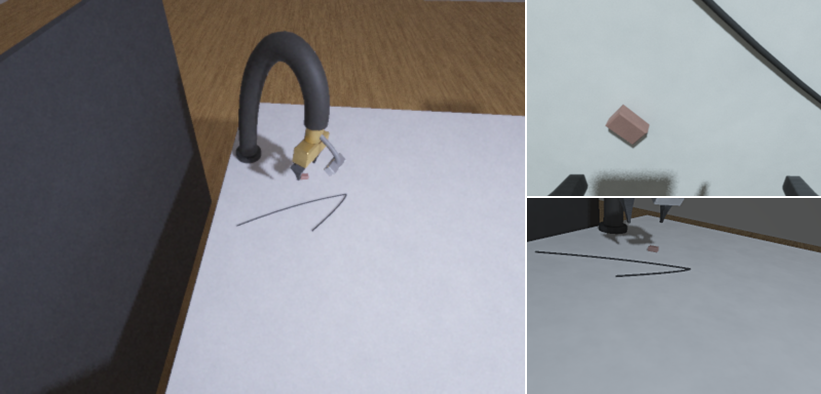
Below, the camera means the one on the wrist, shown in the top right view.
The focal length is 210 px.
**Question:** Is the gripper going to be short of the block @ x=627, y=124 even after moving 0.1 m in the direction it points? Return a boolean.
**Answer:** False

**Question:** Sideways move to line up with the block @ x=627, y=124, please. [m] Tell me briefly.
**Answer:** The side offset from the fingertips to the block @ x=627, y=124 works out to 0.044 m left.

